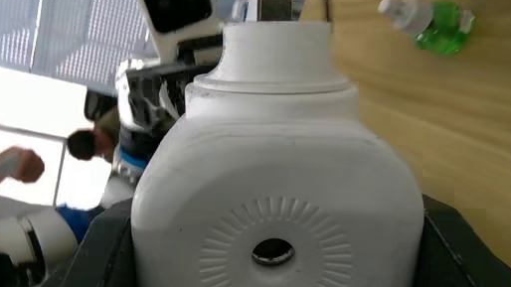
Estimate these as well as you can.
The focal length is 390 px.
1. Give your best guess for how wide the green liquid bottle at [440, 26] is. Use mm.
37mm.
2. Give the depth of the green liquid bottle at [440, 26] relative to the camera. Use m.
0.323m.
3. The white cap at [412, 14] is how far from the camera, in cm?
31.3cm.
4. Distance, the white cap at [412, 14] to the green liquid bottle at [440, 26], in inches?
1.2in.
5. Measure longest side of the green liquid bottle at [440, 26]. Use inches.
3.2in.
